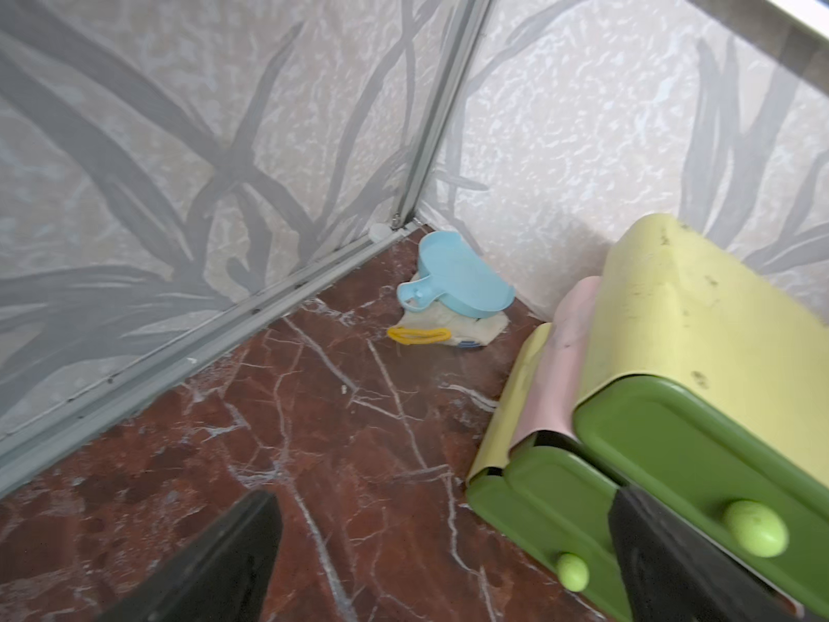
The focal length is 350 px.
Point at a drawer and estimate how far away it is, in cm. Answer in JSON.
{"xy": [651, 433], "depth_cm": 18.5}
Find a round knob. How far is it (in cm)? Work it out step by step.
Position in the image: (752, 521)
Edges: (739, 544), (774, 510)
Size in the image = √((774 - 739)² + (544 - 510)²) = 49 px
Physical size ≈ 2.3 cm
Distance from the camera = focal length × physical size / size in the image = 350 × 2.3 / 49 = 16.4 cm
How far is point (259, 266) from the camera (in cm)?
39.6
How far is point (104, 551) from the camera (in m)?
0.218
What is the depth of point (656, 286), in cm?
22.5
